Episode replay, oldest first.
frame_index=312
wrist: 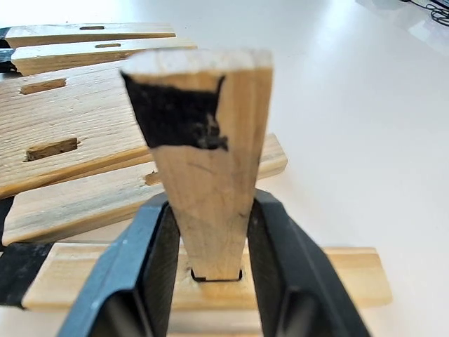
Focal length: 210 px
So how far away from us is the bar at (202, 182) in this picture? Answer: 6.2 centimetres
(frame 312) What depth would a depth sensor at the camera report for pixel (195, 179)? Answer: 6.1 centimetres
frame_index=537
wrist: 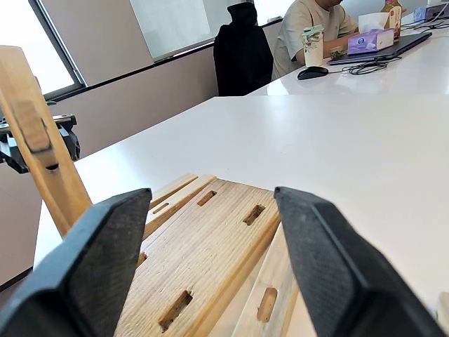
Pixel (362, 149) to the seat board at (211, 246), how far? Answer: 29.9 centimetres
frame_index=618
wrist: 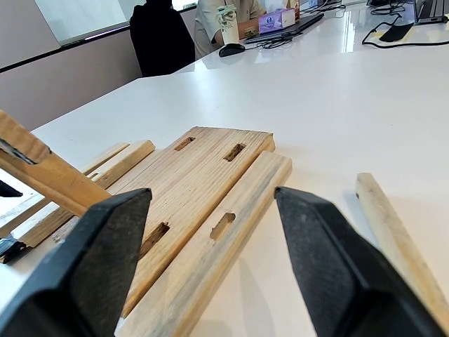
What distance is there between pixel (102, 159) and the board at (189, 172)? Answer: 17.3 centimetres
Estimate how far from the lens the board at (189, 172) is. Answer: 23.8 centimetres
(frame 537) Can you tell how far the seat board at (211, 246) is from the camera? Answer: 22.9 centimetres
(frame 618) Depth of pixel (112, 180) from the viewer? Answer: 29.7 centimetres
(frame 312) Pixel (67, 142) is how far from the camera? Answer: 14.5 centimetres
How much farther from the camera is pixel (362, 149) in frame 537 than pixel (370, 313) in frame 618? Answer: 30.0 centimetres
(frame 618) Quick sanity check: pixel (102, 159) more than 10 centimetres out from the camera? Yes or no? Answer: yes
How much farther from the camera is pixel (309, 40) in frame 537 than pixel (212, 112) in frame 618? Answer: 44.5 centimetres
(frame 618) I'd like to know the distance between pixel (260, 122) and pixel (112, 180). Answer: 23.8 centimetres
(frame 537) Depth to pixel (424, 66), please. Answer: 57.9 centimetres
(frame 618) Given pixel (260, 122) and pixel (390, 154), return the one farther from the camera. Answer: pixel (260, 122)
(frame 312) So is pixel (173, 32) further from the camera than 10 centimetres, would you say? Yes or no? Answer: yes
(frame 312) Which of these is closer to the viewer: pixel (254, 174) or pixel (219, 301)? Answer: pixel (254, 174)
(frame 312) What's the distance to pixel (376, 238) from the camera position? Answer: 14.5 centimetres
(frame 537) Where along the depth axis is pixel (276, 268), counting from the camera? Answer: 19.5 centimetres
